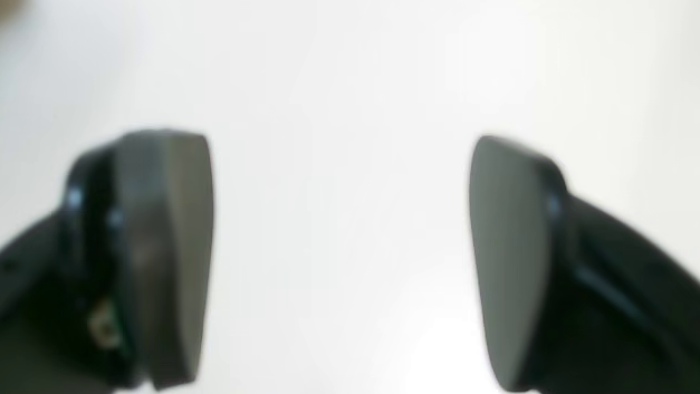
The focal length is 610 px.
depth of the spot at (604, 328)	7.6 centimetres
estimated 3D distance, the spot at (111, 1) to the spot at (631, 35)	19.9 centimetres
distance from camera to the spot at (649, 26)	25.6 centimetres
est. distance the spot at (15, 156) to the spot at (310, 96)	9.8 centimetres
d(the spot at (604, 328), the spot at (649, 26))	21.9 centimetres
